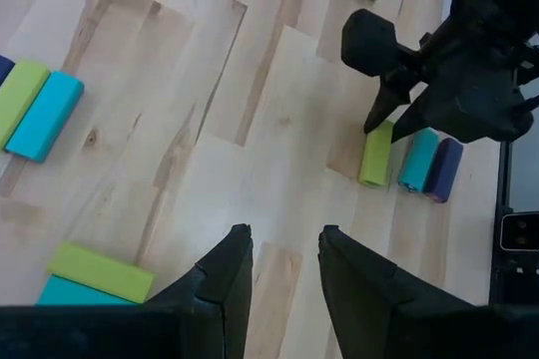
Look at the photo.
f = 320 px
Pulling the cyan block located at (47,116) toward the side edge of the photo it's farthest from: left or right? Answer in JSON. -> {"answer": "right"}
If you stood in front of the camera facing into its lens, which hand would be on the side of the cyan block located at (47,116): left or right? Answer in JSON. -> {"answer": "right"}
